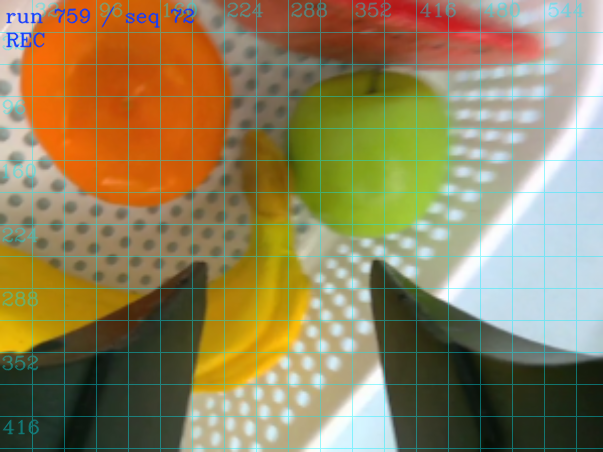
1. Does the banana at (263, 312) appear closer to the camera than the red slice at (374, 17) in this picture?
no
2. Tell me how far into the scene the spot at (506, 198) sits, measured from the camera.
approximately 182 millimetres
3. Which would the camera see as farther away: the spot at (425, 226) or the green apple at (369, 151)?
the spot at (425, 226)
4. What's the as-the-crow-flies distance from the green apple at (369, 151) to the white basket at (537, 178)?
approximately 78 millimetres
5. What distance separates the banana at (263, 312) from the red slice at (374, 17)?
approximately 128 millimetres
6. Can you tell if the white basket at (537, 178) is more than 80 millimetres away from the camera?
yes
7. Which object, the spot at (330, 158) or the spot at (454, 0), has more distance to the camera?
the spot at (454, 0)
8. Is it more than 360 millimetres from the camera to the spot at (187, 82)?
no
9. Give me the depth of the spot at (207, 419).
approximately 217 millimetres
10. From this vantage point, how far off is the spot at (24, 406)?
approximately 51 millimetres
